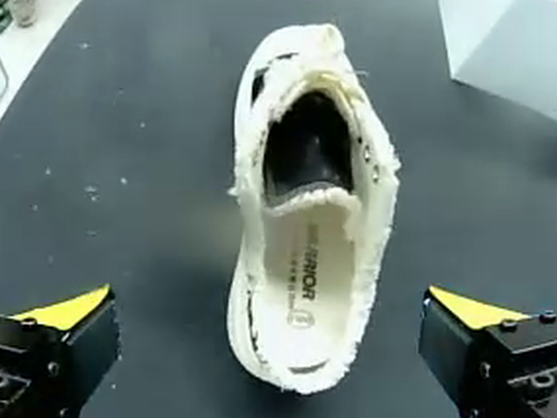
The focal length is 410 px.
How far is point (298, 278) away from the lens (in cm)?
23.9

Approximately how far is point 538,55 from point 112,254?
414mm

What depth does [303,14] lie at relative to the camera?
0.37 m

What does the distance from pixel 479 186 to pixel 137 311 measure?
29.7 centimetres

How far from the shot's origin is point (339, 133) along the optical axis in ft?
0.78

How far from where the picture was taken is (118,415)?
222 mm

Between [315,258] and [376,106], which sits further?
[376,106]

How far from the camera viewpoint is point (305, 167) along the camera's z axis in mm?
227

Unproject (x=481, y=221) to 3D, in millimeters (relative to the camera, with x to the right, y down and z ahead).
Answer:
(176, 15, 329)

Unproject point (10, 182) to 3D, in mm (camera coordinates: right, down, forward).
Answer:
(-194, -13, 256)

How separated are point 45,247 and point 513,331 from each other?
268 mm

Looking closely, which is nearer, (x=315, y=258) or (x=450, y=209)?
(x=315, y=258)

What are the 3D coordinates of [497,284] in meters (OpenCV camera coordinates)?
(0.183, 0.068, 0.310)

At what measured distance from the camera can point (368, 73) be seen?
36.0 centimetres

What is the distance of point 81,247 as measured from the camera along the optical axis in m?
0.25

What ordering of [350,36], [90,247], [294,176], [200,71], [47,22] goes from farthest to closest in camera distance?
[47,22]
[350,36]
[200,71]
[90,247]
[294,176]

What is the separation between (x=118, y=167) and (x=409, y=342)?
0.24m

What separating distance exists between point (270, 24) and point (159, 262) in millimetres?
239

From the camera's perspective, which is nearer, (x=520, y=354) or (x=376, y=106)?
(x=520, y=354)

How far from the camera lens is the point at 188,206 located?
0.28 metres

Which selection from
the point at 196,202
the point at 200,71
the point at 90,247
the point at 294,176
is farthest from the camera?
the point at 200,71

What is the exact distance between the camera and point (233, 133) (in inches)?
12.12

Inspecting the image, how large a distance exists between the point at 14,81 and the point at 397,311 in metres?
1.25
